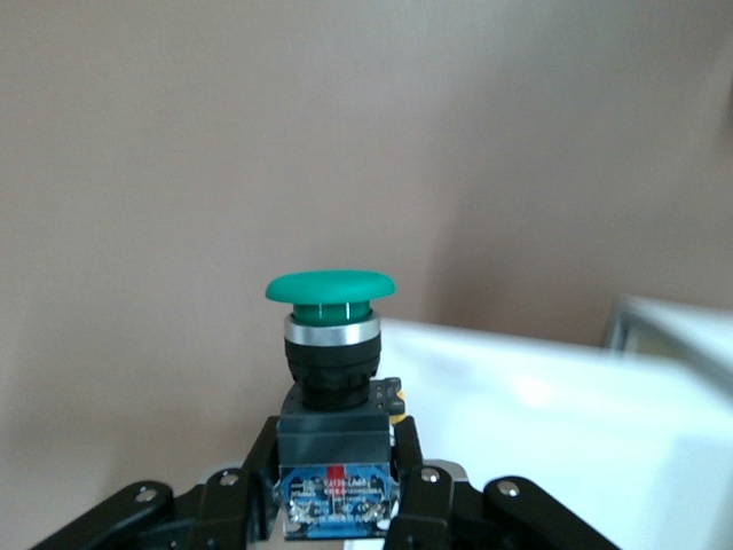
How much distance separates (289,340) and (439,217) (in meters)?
0.173

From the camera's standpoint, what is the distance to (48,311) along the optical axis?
315 millimetres

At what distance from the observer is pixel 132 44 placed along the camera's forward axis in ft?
0.878

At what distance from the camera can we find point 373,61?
0.854ft

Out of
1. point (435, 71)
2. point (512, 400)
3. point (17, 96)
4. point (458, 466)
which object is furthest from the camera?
point (17, 96)

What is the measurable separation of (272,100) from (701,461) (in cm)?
32.3

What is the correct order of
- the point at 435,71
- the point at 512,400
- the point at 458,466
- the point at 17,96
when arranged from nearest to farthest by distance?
the point at 458,466, the point at 512,400, the point at 435,71, the point at 17,96

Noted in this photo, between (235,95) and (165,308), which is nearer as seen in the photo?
(235,95)

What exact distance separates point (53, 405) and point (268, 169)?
0.246 metres

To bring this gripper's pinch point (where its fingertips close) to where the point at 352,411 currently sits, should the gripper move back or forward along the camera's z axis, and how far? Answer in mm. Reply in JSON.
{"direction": "back", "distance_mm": 36}

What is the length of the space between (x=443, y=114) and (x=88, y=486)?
38.2cm

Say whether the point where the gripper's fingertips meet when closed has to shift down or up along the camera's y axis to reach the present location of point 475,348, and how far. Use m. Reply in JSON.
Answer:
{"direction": "up", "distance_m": 0.020}

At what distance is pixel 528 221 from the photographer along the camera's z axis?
0.277 metres

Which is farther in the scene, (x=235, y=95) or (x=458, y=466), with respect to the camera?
(x=235, y=95)

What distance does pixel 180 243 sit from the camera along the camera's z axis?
0.298 m

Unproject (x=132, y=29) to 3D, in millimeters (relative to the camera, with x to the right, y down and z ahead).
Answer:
(-143, -150, 265)

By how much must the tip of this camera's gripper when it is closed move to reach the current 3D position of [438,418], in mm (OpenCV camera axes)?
(48, 16, 72)

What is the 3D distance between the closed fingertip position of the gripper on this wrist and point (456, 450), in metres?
0.100

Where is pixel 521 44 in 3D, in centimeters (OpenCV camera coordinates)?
(8.7, -13.3, 25.2)

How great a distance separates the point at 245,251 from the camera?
29.6 centimetres

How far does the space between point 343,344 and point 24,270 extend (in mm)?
299

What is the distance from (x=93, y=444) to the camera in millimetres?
337

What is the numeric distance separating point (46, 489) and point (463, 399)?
34.2 centimetres

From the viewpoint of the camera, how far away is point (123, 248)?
0.301 m

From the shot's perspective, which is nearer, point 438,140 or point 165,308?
point 438,140

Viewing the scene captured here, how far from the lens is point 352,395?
0.130 m

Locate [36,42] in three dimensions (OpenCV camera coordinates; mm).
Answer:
(-205, -144, 271)
